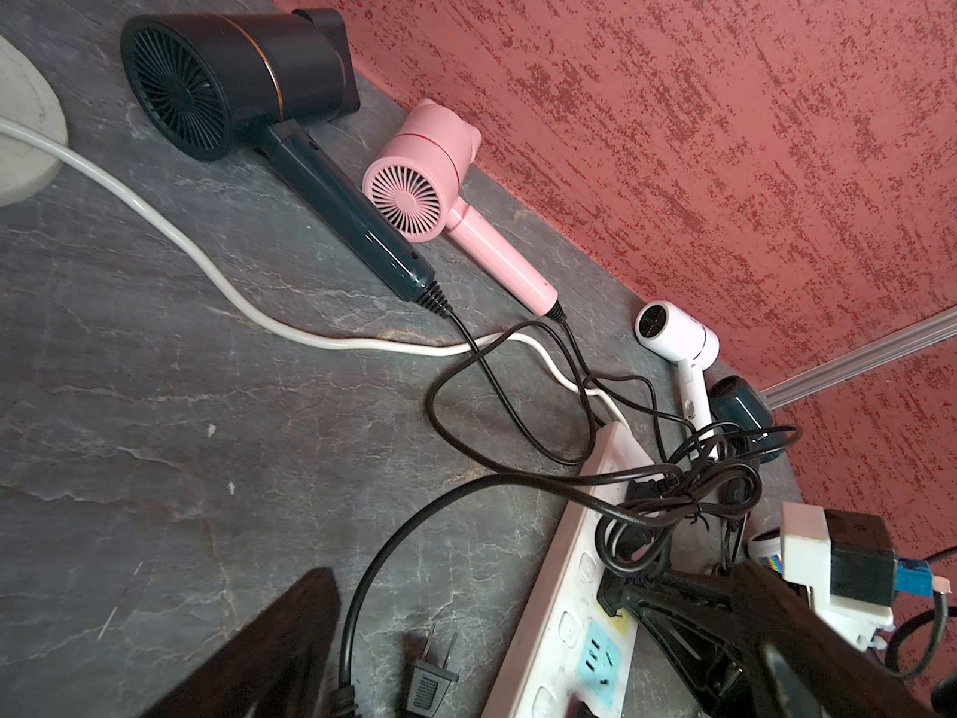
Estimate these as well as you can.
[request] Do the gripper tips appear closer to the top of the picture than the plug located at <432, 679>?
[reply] yes
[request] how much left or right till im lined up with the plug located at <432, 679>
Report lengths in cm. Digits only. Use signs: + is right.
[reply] -5
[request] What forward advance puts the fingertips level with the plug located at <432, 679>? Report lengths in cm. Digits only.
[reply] 5
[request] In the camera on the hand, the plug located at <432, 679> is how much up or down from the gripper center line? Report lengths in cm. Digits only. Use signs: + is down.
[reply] 14
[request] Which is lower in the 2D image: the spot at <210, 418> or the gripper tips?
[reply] the gripper tips
